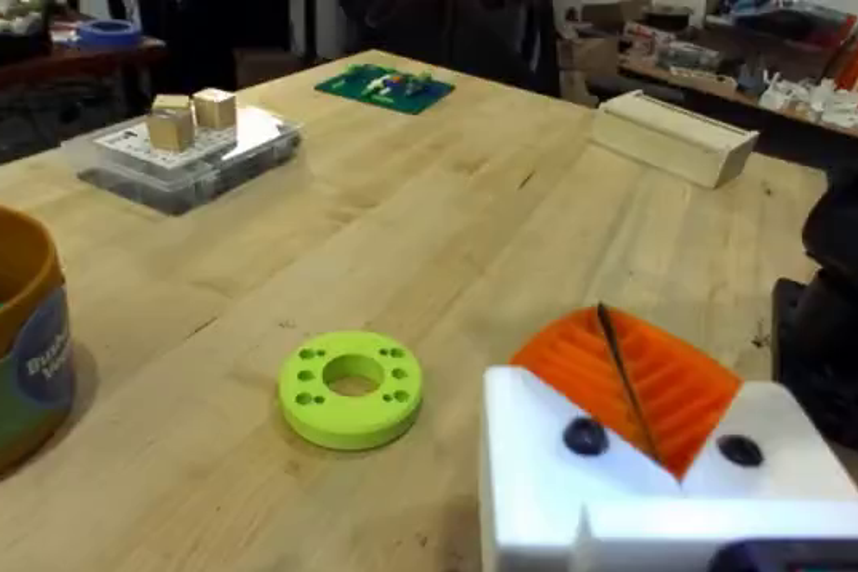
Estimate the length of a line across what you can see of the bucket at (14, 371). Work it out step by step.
Actual span ≈ 13.5 cm
Opposite edges: (14, 211), (14, 465)
Span in pixels = 465 - 211 = 254 px
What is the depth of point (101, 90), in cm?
269.7
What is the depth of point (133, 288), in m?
0.427
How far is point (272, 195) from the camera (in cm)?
56.7
